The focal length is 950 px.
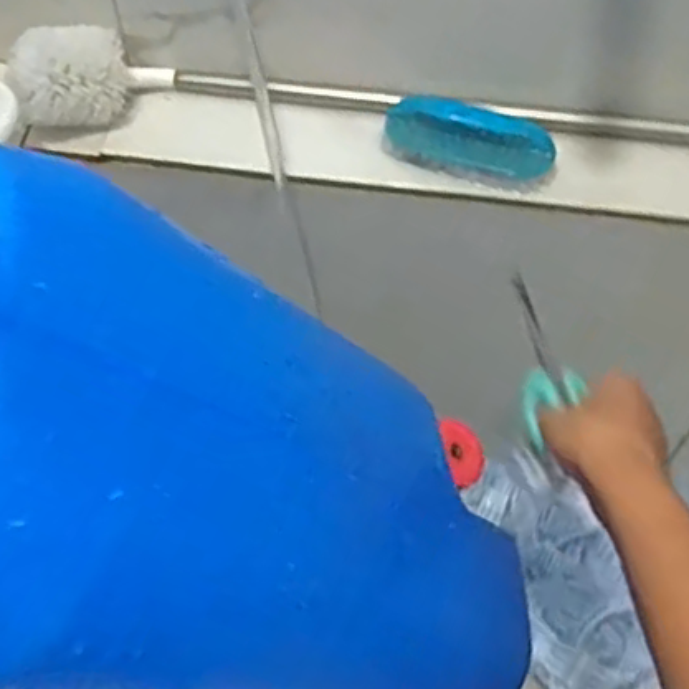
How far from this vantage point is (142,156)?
28.01 inches

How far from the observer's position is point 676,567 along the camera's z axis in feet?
1.303

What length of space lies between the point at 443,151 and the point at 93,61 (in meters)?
0.258

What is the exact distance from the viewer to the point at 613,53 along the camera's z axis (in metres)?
0.647

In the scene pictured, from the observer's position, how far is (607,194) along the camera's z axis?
67.0 centimetres

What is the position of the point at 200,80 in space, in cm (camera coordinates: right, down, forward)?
(-11.1, -20.6, 72.6)

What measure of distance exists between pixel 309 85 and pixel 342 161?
63 millimetres

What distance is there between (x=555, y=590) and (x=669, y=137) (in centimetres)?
44.1

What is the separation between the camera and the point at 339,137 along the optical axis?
68.7 cm

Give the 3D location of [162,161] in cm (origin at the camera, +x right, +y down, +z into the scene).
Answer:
(-13.5, -13.8, 70.5)

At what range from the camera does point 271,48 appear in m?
0.669

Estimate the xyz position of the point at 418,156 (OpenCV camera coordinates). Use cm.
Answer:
(5.4, -13.8, 67.5)

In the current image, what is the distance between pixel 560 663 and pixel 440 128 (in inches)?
20.06

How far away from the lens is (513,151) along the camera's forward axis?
66.2cm

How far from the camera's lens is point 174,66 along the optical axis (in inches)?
28.03

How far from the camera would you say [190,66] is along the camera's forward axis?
717 millimetres
